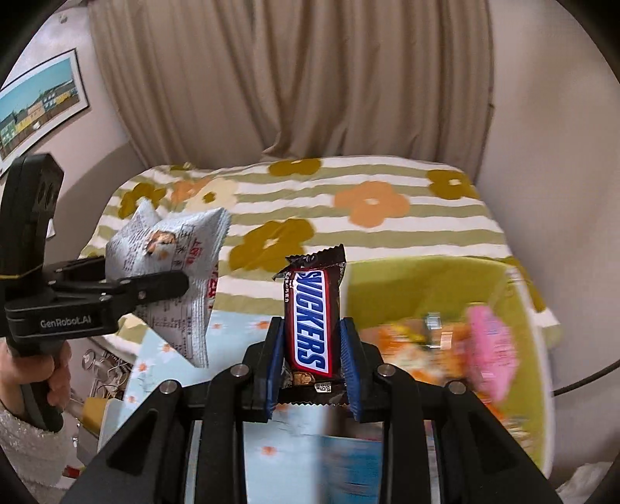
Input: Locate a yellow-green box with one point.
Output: 446,295
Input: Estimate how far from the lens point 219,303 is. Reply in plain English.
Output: I'd estimate 0.678 m.
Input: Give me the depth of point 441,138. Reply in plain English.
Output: Around 1.098 m.
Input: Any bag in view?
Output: yes
